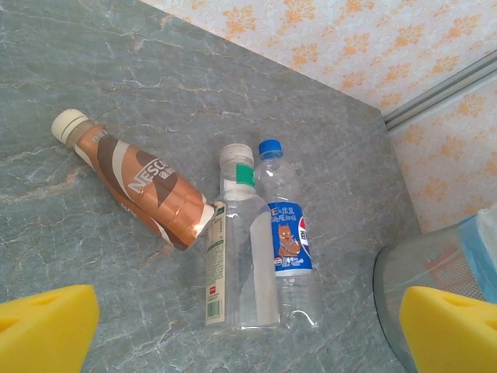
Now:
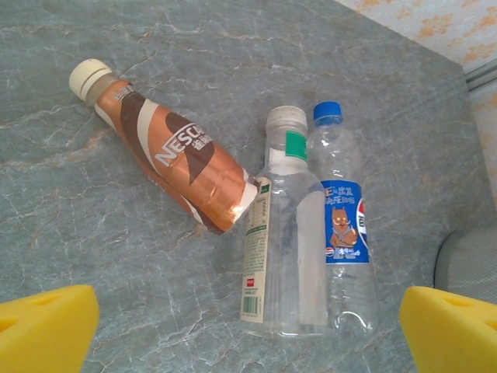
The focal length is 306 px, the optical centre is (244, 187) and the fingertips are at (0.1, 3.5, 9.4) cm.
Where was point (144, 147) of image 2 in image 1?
[118, 178]
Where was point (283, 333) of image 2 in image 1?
[242, 327]
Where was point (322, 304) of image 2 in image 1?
[274, 304]
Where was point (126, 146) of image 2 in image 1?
[101, 179]
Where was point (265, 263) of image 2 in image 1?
[224, 270]
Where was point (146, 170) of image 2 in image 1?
[119, 198]
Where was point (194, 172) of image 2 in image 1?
[161, 197]
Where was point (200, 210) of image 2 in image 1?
[167, 229]
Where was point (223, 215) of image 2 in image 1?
[186, 232]
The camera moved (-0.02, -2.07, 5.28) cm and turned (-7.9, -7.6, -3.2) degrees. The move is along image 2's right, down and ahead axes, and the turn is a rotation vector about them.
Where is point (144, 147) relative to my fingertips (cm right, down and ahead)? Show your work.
Same point in image 1: (118, 178)
Lens distortion: small
Without the rotation = (118, 178) rotated by (7.9, 7.6, 3.2) degrees = (164, 131)
Shift in x = 164 − 144 = 20 px
Pixels from centre = 164 − 244 = -80 px
Depth = (focal length × move right − pixels from centre × move ahead) ÷ shift = (306 × (-0.02) − (-80) × 5.28) ÷ 20 = (-6.12 − (-422.4)) ÷ 20 = 416.28 ÷ 20 = 20.8 cm
Right of the camera = (x − centre x) × depth ÷ focal length = (144 − 244) × 20.8 ÷ 306 = -6.8 cm
Down from the camera = (y − centre y) × depth ÷ focal length = (147 − 187) × 20.8 ÷ 306 = -2.7 cm
Offset = (right, down, depth) − fingertips = (-6.8, -2.7, 20.8) − (0.1, 3.5, 9.4) = (-6.9, -6.2, 11.4) cm
Between the fingers? no
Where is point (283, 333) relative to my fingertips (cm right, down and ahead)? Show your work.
Same point in image 1: (242, 327)
Lens distortion: small
Without the rotation = (242, 327) rotated by (7.9, 7.6, 3.2) degrees = (276, 280)
Shift in y = 280 − 333 = -53 px
Pixels from centre = 280 − 187 = 93 px
Depth = (focal length × move down − pixels from centre × move ahead) ÷ shift = (306 × (-2.07) − 93 × 5.28) ÷ (-53) = (-633.42 − 491.04) ÷ (-53) = -1124.46 ÷ (-53) = 21.2 cm
Right of the camera = (x − centre x) × depth ÷ focal length = (283 − 244) × 21.2 ÷ 306 = 2.7 cm
Down from the camera = (y − centre y) × depth ÷ focal length = (333 − 187) × 21.2 ÷ 306 = 10.1 cm
Offset = (right, down, depth) − fingertips = (2.7, 10.1, 21.2) − (0.1, 3.5, 9.4) = (2.6, 6.6, 11.8) cm
Between the fingers? no
